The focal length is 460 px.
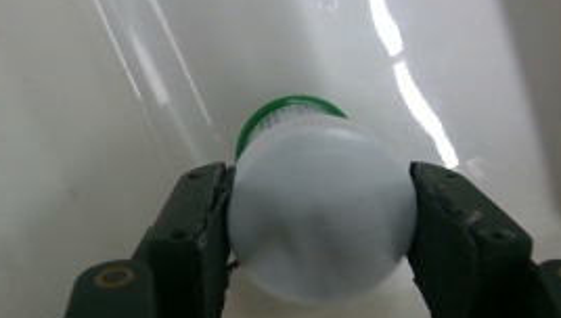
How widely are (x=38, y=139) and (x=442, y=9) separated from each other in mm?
154

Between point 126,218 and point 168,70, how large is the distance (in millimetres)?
59

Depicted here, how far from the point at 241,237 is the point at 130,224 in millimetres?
99

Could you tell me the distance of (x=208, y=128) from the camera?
0.168 m

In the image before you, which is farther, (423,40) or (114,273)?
(423,40)

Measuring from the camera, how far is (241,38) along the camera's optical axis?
6.40 inches

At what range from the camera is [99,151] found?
171 millimetres

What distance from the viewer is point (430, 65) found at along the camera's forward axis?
16.2 centimetres

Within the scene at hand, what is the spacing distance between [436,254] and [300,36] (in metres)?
0.101

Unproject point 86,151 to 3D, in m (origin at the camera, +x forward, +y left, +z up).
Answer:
(0.171, 0.073, 0.003)

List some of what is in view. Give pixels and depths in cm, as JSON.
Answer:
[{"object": "small white bottle", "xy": [321, 218], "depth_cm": 8.9}]

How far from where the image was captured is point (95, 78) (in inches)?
6.55

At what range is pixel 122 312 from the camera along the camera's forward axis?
6.1 centimetres

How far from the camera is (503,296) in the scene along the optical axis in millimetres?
72

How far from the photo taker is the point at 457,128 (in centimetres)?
16.6

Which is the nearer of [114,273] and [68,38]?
[114,273]

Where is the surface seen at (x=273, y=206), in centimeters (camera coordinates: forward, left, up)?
(8.9, 0.1, -0.9)

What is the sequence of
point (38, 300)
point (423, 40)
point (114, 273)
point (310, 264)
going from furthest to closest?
1. point (38, 300)
2. point (423, 40)
3. point (310, 264)
4. point (114, 273)
